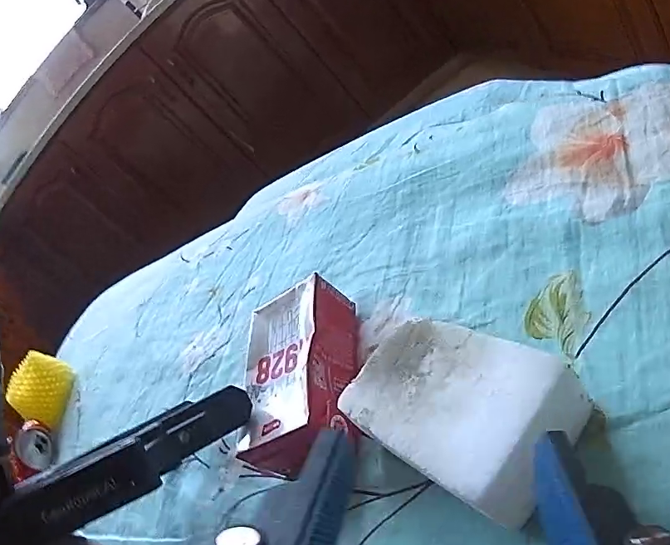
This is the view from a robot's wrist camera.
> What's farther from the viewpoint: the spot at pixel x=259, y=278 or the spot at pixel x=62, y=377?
the spot at pixel x=62, y=377
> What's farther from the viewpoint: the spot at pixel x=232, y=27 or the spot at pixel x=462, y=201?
the spot at pixel x=232, y=27
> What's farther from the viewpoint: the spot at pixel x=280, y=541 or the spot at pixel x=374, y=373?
the spot at pixel x=374, y=373
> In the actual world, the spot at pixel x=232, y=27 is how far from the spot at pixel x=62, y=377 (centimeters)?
about 101.9 centimetres
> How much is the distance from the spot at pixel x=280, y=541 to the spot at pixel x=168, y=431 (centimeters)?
about 11.5 centimetres
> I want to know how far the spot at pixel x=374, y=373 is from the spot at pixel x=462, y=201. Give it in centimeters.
about 11.8 centimetres
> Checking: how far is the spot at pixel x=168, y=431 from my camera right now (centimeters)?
about 18.3 centimetres
